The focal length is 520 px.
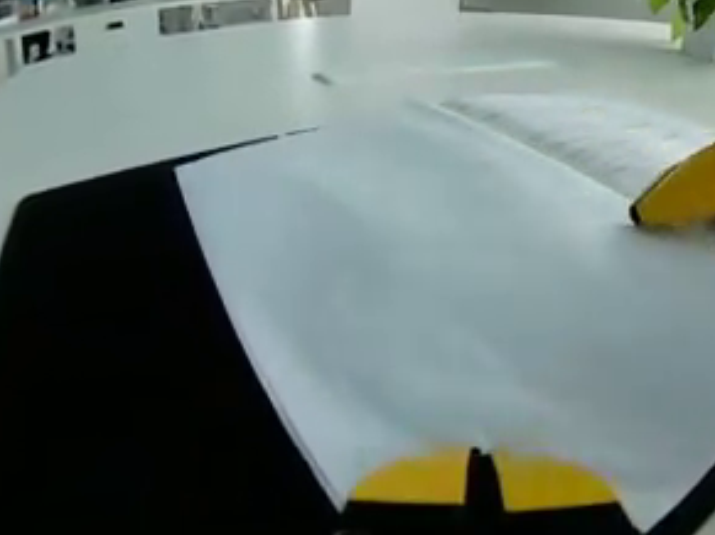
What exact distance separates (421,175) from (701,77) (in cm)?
56.8

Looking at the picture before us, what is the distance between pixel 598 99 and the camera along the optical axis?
0.395m

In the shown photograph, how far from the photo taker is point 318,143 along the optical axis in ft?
1.052

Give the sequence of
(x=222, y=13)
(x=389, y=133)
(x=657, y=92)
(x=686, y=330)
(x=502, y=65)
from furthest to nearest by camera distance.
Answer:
(x=222, y=13) > (x=502, y=65) > (x=657, y=92) > (x=389, y=133) > (x=686, y=330)

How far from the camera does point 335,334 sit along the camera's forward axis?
17.3 cm

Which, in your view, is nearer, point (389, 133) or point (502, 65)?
point (389, 133)

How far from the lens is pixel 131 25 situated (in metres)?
1.955

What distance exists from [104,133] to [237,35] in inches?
20.71

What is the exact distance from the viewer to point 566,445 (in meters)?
0.124

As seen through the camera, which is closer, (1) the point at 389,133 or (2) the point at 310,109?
(1) the point at 389,133

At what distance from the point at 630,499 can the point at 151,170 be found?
308 millimetres

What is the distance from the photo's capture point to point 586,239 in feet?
0.659

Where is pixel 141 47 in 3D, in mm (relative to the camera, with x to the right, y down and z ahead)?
(-396, -359, 790)

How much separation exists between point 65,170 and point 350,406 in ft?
0.953

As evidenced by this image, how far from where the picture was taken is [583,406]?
134 mm

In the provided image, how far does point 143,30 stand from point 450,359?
2.329 meters

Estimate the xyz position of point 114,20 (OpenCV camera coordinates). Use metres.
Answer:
(-1.132, -1.011, 1.916)

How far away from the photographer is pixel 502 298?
178 mm

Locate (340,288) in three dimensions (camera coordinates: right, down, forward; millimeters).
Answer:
(-7, 8, 194)

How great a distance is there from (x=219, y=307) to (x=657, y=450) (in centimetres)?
15.4

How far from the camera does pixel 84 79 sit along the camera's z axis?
0.605 meters

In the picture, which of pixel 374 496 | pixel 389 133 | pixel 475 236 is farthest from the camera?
pixel 389 133

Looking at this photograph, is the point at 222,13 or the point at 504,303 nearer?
the point at 504,303
